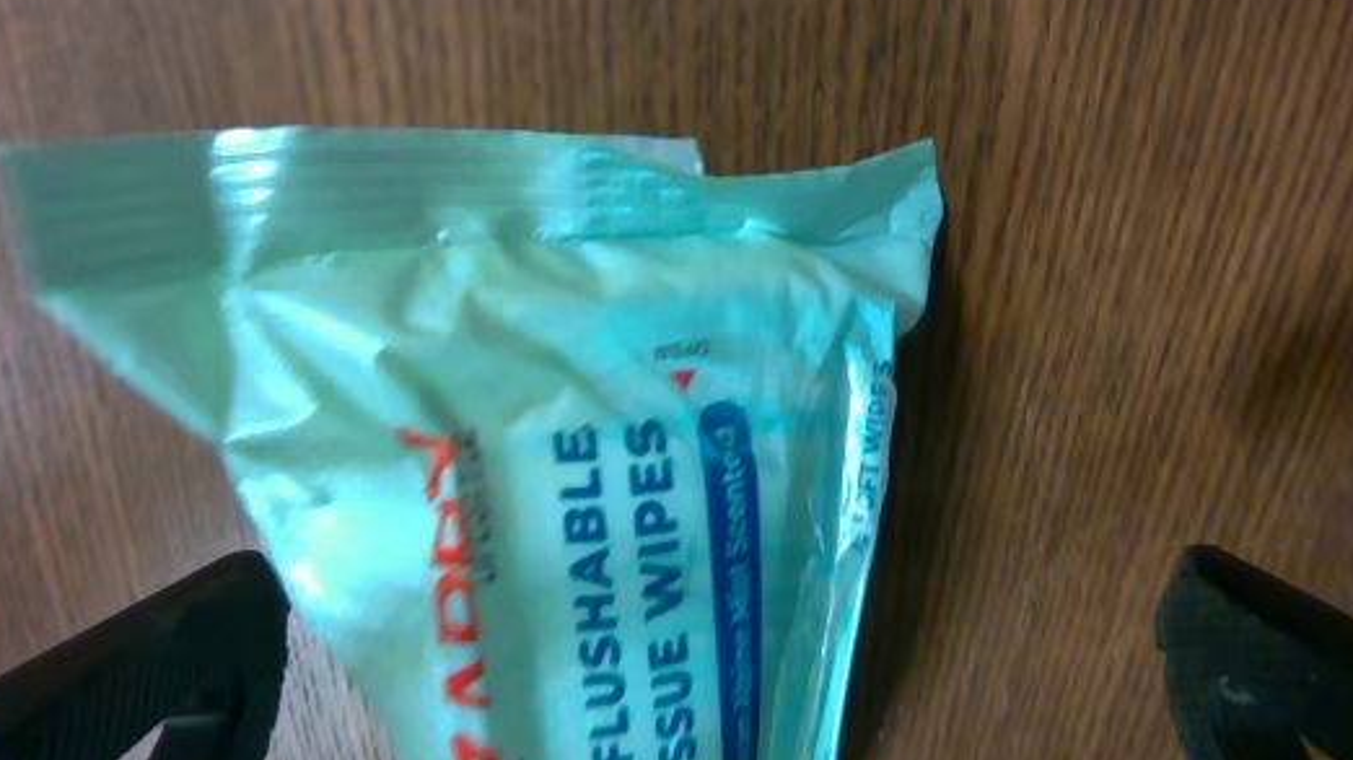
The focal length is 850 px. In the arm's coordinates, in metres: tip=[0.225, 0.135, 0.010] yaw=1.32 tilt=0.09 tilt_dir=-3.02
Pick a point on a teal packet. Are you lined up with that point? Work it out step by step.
Teal packet: at (519, 343)
Where the gripper would land: (752, 488)
Gap right in the image ≈ -0.019 m
Gap up in the image ≈ 0.037 m
Image right, in the arm's axes = (cos(yaw), sin(yaw)) = (cos(1.32), sin(1.32)) = (0.248, 0.969)
Image up, in the arm's axes = (-sin(yaw), cos(yaw)) = (-0.969, 0.248)
Move = gap right · image right + gap up · image up = -0.019 · (0.248, 0.969) + 0.037 · (-0.969, 0.248) = (-0.041, -0.009) m
New position = tip + move = (0.225, 0.135) + (-0.041, -0.009) = (0.184, 0.126) m
Distance to move = √((-0.041)² + (-0.009)²) = 0.042 m
Lined up (within 0.02 m)? 0.042 ≥ 0.02, so no
